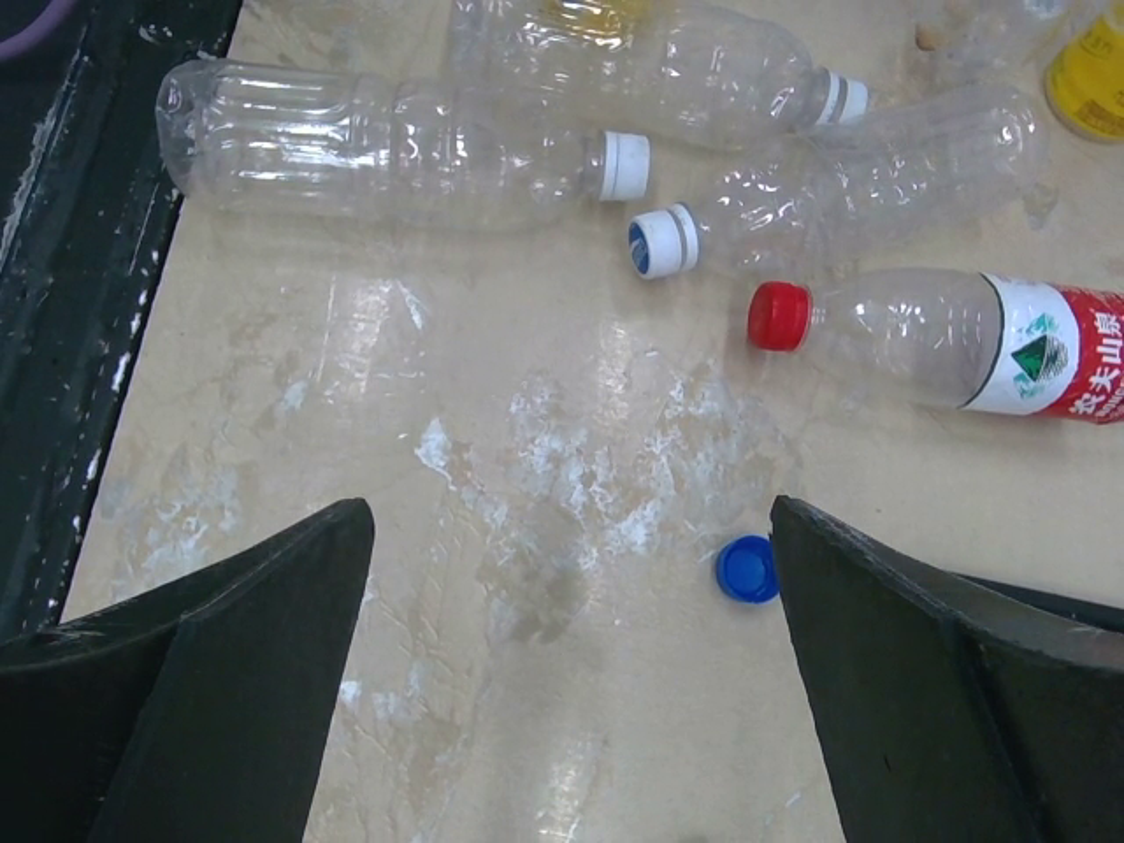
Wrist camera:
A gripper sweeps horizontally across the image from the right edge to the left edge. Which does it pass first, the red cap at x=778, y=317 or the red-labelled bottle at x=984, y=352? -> the red-labelled bottle
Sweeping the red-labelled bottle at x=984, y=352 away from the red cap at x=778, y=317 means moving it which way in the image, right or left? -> right
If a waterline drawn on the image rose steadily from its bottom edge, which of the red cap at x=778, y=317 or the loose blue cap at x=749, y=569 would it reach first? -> the loose blue cap
